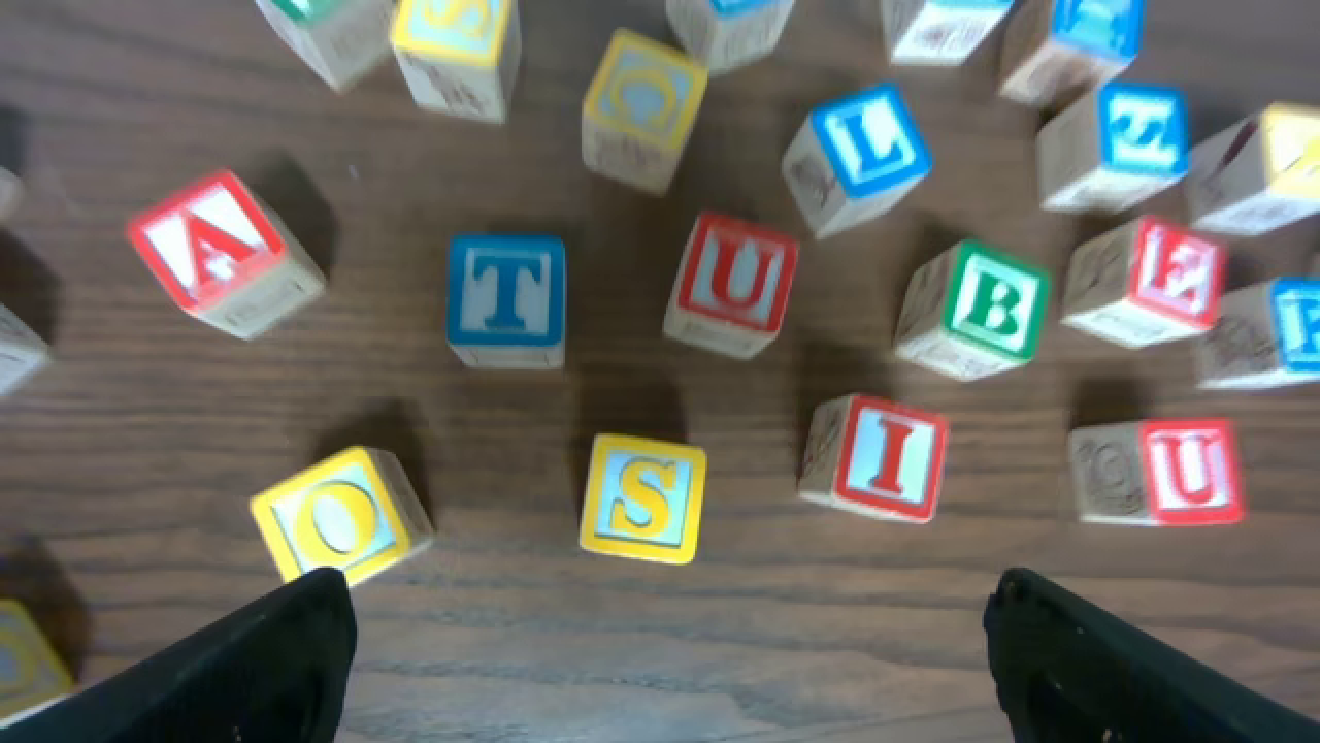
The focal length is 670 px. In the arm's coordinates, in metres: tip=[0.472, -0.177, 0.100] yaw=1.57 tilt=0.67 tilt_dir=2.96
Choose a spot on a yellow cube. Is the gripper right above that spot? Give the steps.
Yellow cube: pixel (341, 517)
Going straight down, the gripper lands at: (613, 565)
Gap right in the picture ~ -0.067 m
Gap up in the picture ~ 0.011 m
Picture right, in the arm's axes = (cos(yaw), sin(yaw)) = (cos(1.57), sin(1.57)) = (0.001, 1.000)
Picture up, in the arm's axes = (-sin(yaw), cos(yaw)) = (-1.000, 0.001)
Move = gap right * picture right + gap up * picture up = -0.067 * (0.001, 1.000) + 0.011 * (-1.000, 0.001) = (-0.011, -0.067) m
Goal = tip + move = (0.472, -0.177) + (-0.011, -0.067) = (0.461, -0.244) m
Distance to move = sqrt((-0.011)**2 + (-0.067)**2) = 0.068 m
Lined up (within 0.02 m)? 0.068 >= 0.02, so no
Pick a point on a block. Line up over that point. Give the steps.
Block: pixel (648, 473)
Going straight down, the gripper lands at: (613, 565)
Gap right in the picture ~ 0.009 m
Gap up in the picture ~ 0.023 m
Picture right, in the arm's axes = (cos(yaw), sin(yaw)) = (cos(1.57), sin(1.57)) = (0.001, 1.000)
Picture up, in the arm's axes = (-sin(yaw), cos(yaw)) = (-1.000, 0.001)
Move = gap right * picture right + gap up * picture up = 0.009 * (0.001, 1.000) + 0.023 * (-1.000, 0.001) = (-0.023, 0.009) m
Goal = tip + move = (0.472, -0.177) + (-0.023, 0.009) = (0.449, -0.168) m
Distance to move = sqrt((-0.023)**2 + 0.009**2) = 0.025 m
Lined up to begin with (within 0.02 m)? 0.025 >= 0.02, so no
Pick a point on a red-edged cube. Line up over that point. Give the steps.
Red-edged cube: pixel (877, 442)
Going straight down, the gripper lands at: (613, 565)
Gap right in the picture ~ 0.072 m
Gap up in the picture ~ 0.032 m
Picture right, in the arm's axes = (cos(yaw), sin(yaw)) = (cos(1.57), sin(1.57)) = (0.001, 1.000)
Picture up, in the arm's axes = (-sin(yaw), cos(yaw)) = (-1.000, 0.001)
Move = gap right * picture right + gap up * picture up = 0.072 * (0.001, 1.000) + 0.032 * (-1.000, 0.001) = (-0.032, 0.072) m
Goal = tip + move = (0.472, -0.177) + (-0.032, 0.072) = (0.440, -0.105) m
Distance to move = sqrt((-0.032)**2 + 0.072**2) = 0.079 m
Lined up to begin with (within 0.02 m)? 0.079 >= 0.02, so no
